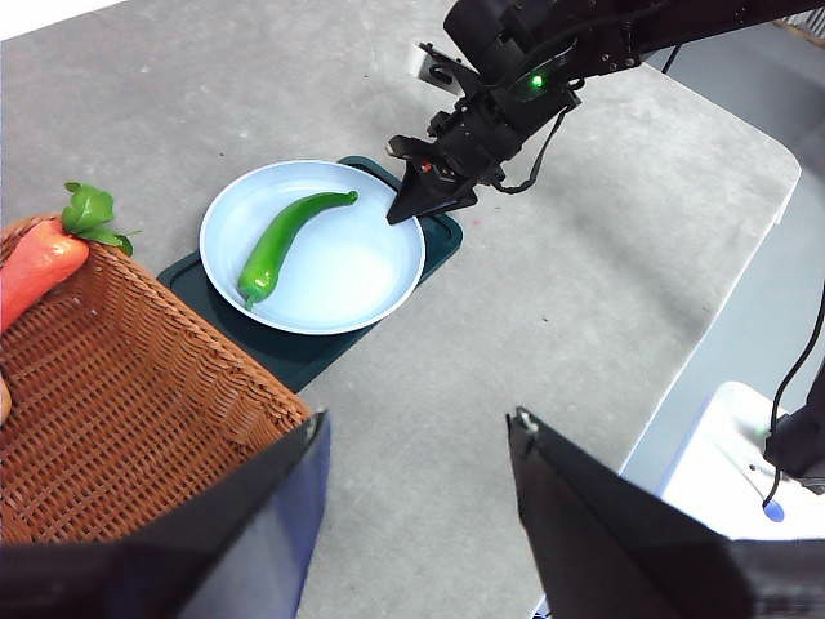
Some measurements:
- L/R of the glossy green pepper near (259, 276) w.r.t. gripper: left
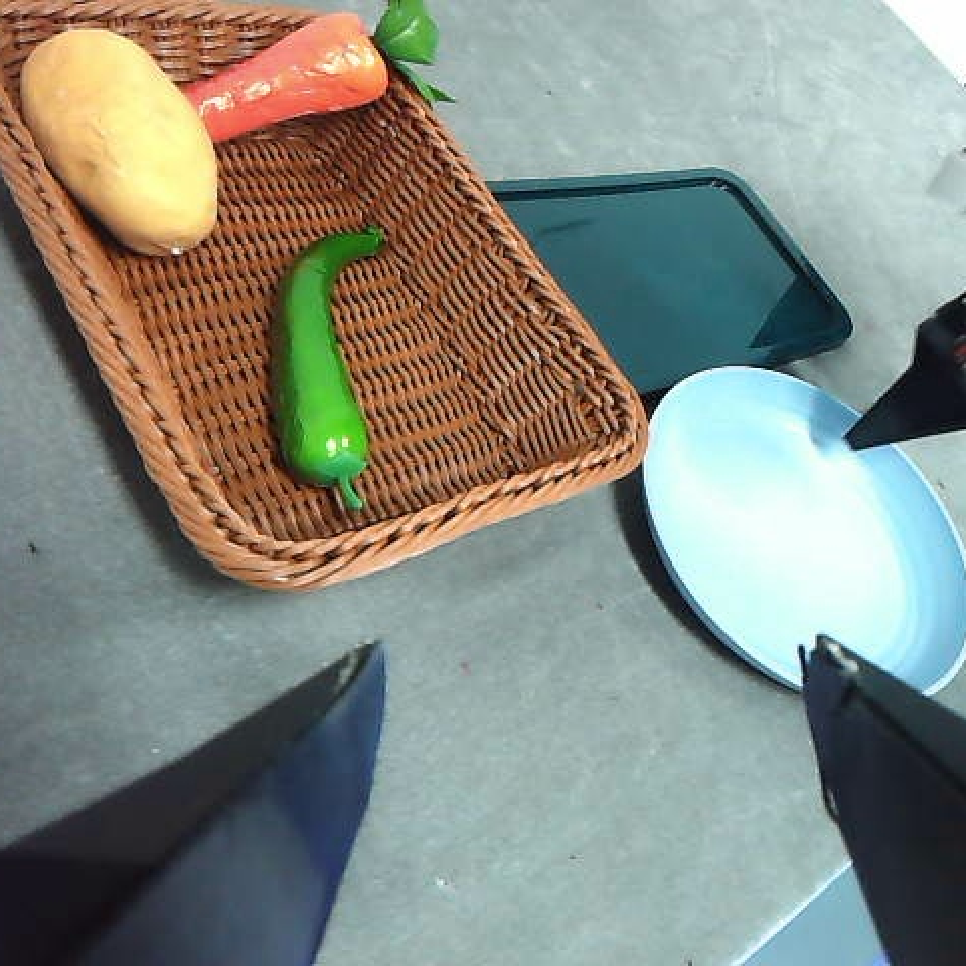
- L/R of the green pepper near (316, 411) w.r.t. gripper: left
